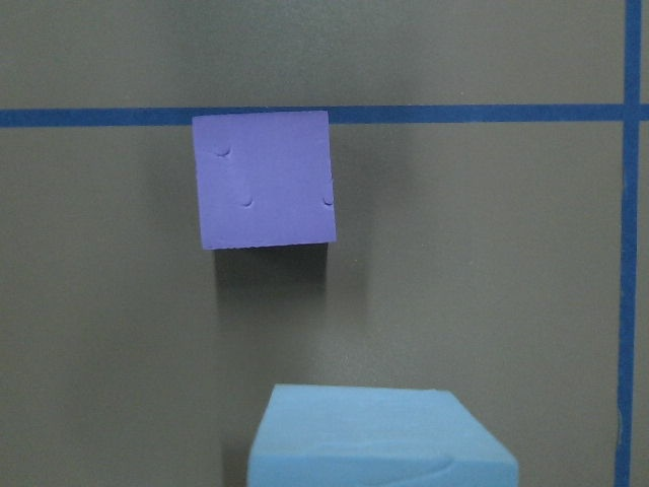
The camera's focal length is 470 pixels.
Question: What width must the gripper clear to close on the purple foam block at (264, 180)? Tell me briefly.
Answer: Around 60 mm across.

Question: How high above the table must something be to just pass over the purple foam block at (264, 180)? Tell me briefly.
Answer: Its top is 62 mm up.

